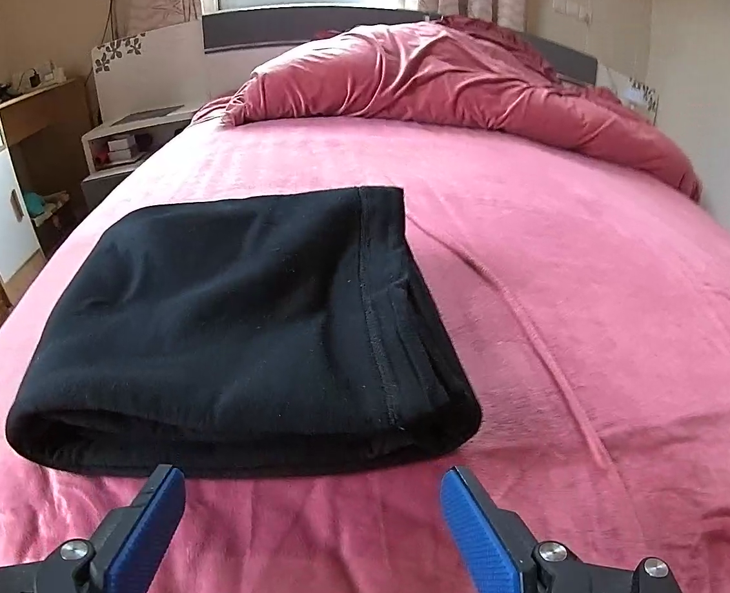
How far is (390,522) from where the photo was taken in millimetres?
201

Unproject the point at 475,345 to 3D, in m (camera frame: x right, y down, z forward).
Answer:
(0.089, 0.037, 0.309)

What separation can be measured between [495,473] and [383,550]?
8.6 cm

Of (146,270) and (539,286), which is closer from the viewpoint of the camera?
(146,270)

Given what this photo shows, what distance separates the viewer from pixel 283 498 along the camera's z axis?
0.682 ft

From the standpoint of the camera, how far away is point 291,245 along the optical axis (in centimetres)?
27.6

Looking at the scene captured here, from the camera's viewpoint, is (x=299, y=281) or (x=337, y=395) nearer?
(x=337, y=395)

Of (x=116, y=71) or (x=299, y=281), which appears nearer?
(x=299, y=281)

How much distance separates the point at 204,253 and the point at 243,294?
0.06 meters

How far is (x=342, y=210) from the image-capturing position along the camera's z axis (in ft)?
0.98

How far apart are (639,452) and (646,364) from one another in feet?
0.36

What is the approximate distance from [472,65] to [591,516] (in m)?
1.25

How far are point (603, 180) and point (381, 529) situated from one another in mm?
965

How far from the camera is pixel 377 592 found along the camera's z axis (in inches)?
6.62

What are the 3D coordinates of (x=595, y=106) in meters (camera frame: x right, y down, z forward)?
(0.780, -0.657, 1.063)

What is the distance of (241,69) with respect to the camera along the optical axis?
149.3 cm

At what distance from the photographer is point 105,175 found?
133.6cm

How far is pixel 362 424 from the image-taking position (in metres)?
0.18

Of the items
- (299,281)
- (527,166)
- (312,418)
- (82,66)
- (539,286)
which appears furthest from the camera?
(82,66)

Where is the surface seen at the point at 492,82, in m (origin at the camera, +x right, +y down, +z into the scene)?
(0.387, -0.634, 1.013)

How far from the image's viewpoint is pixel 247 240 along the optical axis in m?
0.28

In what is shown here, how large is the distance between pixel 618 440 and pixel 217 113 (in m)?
1.38

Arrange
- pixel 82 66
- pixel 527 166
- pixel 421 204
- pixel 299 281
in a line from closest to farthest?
pixel 299 281
pixel 421 204
pixel 527 166
pixel 82 66
